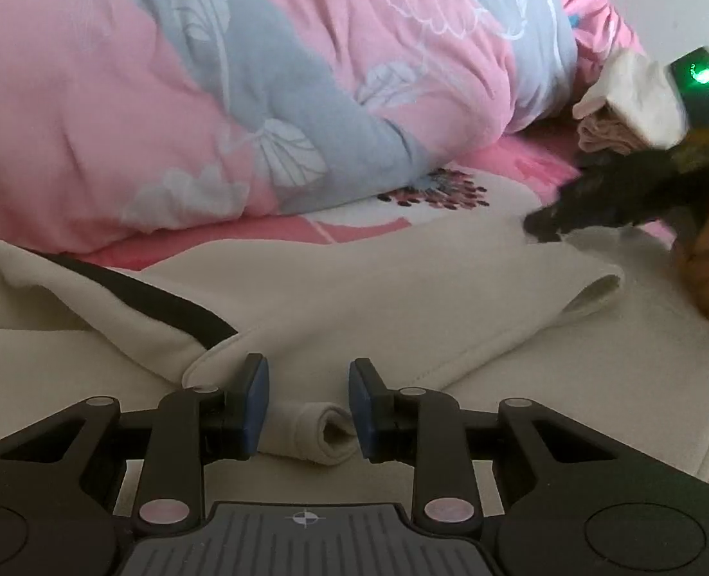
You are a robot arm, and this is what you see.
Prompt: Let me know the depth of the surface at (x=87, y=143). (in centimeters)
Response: 21.0 cm

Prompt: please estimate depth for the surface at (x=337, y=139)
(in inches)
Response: 12.0 in

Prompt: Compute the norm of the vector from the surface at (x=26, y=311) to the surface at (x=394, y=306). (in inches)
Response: 5.2 in

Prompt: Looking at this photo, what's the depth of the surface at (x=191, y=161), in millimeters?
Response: 250 mm

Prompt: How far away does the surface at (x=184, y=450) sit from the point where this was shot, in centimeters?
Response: 7.7 cm

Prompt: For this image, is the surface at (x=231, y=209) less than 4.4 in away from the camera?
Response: Nope

